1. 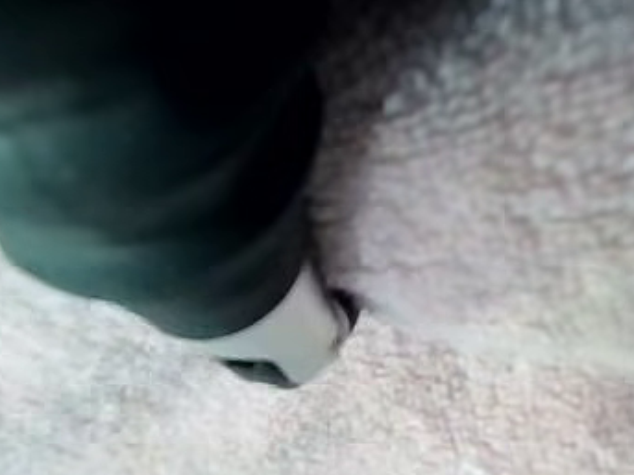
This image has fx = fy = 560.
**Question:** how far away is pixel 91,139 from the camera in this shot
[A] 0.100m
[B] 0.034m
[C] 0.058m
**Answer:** C

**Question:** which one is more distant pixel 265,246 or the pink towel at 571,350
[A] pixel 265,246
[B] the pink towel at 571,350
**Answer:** B

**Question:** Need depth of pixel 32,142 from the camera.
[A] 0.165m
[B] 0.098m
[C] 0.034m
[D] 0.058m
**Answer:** D

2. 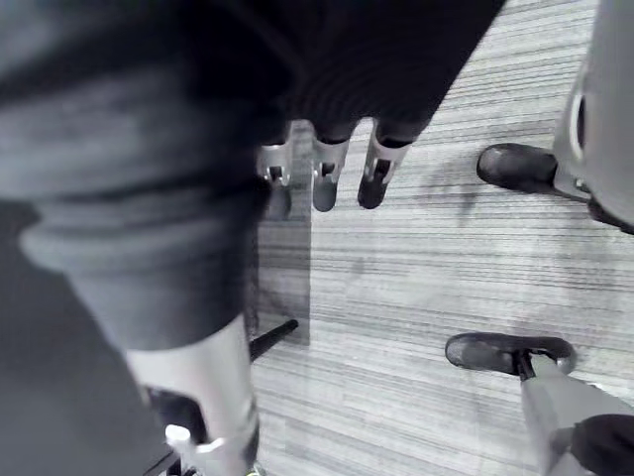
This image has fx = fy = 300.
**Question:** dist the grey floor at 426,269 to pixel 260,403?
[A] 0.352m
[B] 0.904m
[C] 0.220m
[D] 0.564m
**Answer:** D

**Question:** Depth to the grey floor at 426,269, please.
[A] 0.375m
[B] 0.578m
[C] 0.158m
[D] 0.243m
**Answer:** B

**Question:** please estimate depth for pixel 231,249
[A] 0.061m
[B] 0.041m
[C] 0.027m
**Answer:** A

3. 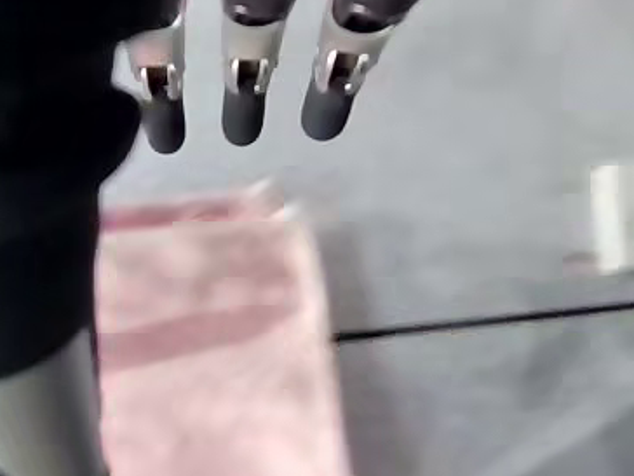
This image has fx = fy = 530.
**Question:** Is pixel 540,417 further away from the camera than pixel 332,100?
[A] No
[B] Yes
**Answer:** B

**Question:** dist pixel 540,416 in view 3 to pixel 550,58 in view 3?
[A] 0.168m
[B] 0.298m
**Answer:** B

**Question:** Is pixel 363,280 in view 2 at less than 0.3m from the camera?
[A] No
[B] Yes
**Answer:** A

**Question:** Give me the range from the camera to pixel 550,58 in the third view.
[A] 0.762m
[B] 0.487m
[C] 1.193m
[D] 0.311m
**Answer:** B

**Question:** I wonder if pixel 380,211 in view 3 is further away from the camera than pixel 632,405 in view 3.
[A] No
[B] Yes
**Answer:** A

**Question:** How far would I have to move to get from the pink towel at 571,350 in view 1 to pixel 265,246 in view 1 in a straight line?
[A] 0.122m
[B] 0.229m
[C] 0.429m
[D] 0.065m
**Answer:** D

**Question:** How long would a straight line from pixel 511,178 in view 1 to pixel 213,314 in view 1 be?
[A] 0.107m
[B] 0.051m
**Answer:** B

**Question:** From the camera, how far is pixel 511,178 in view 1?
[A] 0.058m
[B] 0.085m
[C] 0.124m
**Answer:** B

